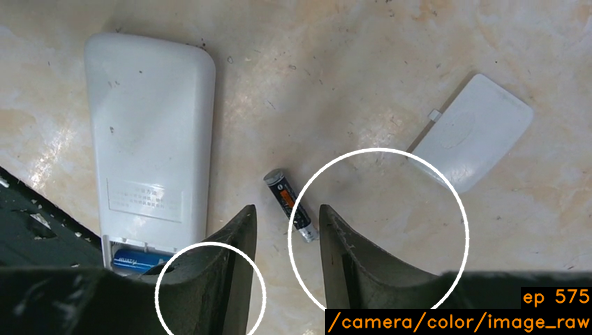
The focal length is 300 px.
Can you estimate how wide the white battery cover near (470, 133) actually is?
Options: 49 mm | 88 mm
49 mm

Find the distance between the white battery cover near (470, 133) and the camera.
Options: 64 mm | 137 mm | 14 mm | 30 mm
137 mm

